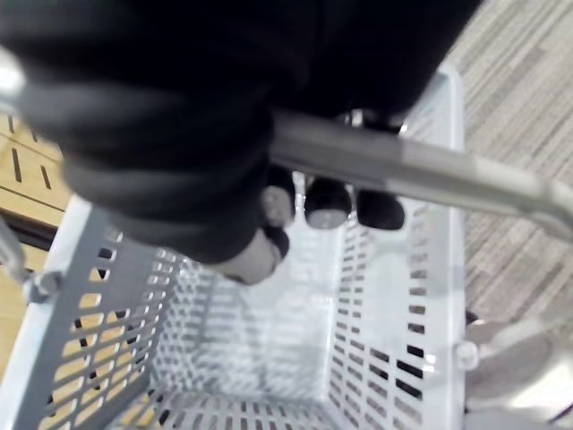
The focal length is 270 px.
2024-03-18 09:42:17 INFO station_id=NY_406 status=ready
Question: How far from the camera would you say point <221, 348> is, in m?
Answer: Approximately 0.325 m

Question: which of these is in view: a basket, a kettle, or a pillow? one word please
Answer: basket

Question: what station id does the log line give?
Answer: it's NY_406

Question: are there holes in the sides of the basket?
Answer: yes, lots of them

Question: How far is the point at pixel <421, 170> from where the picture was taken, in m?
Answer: Approximately 0.073 m

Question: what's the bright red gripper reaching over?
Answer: the gripper is black, not red; it's over a basket

